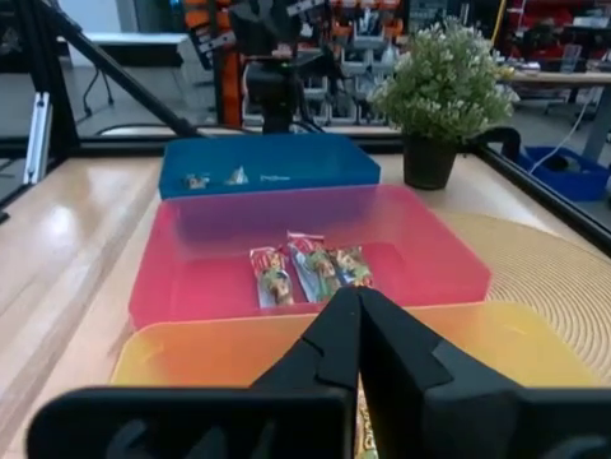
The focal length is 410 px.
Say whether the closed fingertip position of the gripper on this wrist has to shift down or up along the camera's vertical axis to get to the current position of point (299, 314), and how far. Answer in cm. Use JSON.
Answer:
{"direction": "down", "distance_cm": 3.5}

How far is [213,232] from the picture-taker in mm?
432

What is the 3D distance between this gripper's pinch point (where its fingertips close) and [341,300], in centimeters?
1.5

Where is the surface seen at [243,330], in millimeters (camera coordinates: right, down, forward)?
(-37, 62, 252)

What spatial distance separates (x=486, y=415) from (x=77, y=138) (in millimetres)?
796

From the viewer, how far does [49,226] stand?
1.642 ft

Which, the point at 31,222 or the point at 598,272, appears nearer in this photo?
the point at 598,272

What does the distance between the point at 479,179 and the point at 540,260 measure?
0.802ft

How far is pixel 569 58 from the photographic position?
222.9 centimetres

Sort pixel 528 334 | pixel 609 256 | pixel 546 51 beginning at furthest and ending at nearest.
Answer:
pixel 546 51
pixel 609 256
pixel 528 334

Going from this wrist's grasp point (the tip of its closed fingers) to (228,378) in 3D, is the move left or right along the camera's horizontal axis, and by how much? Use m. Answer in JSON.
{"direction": "left", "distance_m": 0.062}

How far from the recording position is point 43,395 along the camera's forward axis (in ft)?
0.918

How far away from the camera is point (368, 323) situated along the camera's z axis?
85 mm

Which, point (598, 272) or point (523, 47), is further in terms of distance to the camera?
point (523, 47)

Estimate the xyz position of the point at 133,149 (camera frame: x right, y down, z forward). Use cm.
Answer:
(-29.9, -13.8, 72.2)

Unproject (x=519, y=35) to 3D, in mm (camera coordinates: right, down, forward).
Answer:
(1324, -1198, 2497)

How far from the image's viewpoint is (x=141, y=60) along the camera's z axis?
3458mm

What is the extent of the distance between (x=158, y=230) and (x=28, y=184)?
1.190ft

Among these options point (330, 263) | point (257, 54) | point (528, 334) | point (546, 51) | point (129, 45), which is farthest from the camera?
point (129, 45)

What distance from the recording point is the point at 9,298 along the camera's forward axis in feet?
1.228

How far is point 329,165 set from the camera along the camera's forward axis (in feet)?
2.010

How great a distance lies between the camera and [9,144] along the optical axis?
27.57 inches

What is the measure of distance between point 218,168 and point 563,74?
7.229ft

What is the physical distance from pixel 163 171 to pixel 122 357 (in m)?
0.298

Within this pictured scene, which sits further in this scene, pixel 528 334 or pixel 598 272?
pixel 598 272

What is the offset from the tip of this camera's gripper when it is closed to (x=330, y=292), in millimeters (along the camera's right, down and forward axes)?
(7, 33, 230)

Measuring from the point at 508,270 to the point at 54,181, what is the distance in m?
0.629
